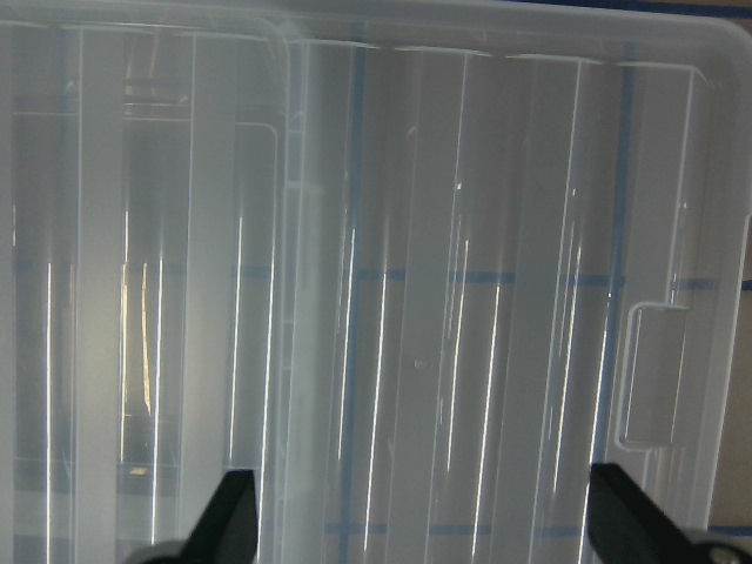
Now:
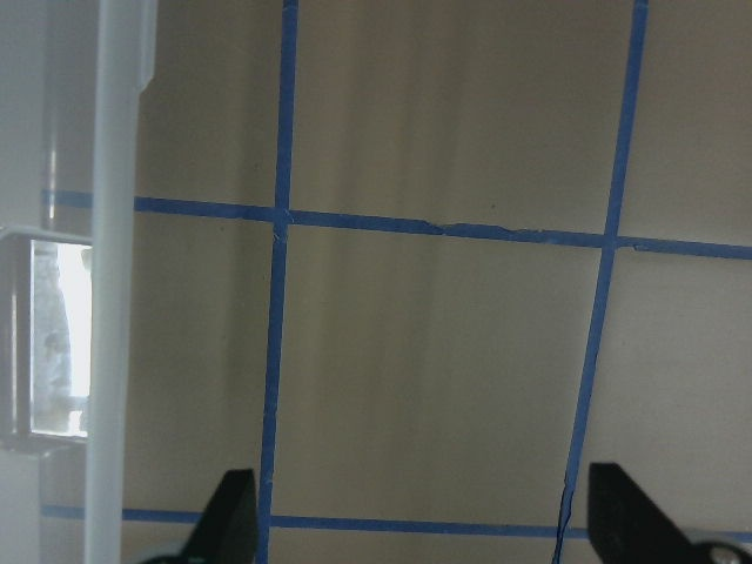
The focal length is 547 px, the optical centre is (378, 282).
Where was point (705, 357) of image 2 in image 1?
out of view
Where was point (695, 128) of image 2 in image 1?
out of view
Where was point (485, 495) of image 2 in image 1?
out of view
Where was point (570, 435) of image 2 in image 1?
out of view
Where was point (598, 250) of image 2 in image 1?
out of view
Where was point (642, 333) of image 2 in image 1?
out of view
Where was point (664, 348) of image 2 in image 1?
out of view
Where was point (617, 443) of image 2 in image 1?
out of view
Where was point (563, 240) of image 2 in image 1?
out of view
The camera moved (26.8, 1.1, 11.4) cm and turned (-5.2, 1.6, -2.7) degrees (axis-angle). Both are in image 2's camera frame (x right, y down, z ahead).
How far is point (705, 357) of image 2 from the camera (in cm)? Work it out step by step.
Same point in image 1: out of view, so can't triangulate
Depth ≈ 42.2 cm
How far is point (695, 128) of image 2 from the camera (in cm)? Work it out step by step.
Same point in image 1: out of view, so can't triangulate
Depth ≈ 38.6 cm
